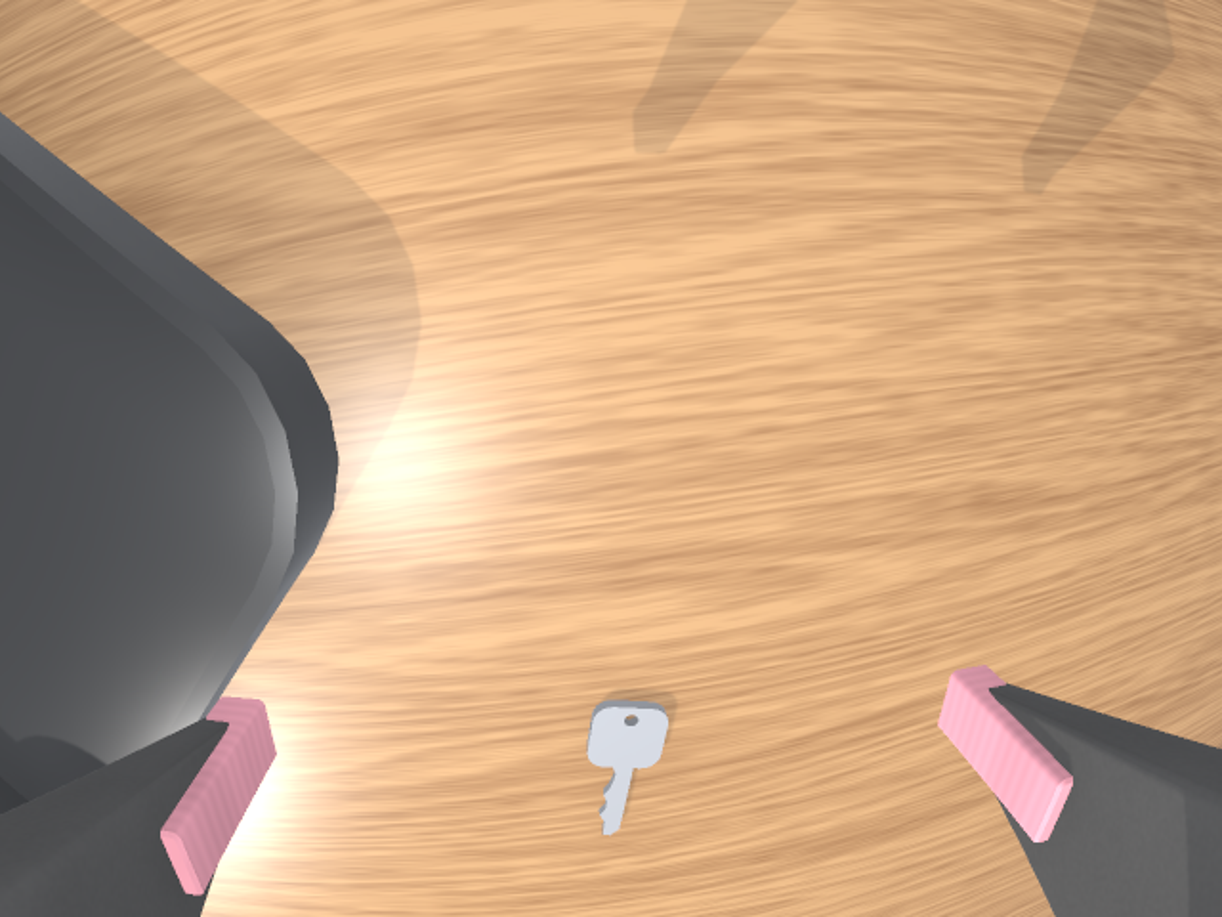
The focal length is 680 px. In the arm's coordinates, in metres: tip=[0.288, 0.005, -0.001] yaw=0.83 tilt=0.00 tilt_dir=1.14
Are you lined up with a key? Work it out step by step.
Key: at (625, 747)
Spot straight below the gripper: (583, 525)
Offset right in the image ≈ 0.013 m
Offset up in the image ≈ -0.067 m
Image right, in the arm's axes = (cos(yaw), sin(yaw)) = (cos(0.83), sin(0.83)) = (0.675, 0.738)
Image up, in the arm's axes = (-sin(yaw), cos(yaw)) = (-0.738, 0.675)
Move = offset right × image right + offset up × image up = 0.013 × (0.675, 0.738) + (-0.067) × (-0.738, 0.675) = (0.058, -0.036) m
Goal = tip + move = (0.288, 0.005) + (0.058, -0.036) = (0.346, -0.031) m
Length of the move = √(0.058² + (-0.036)²) = 0.068 m
Lined up (within 0.02 m)? 0.068 ≥ 0.02, so no
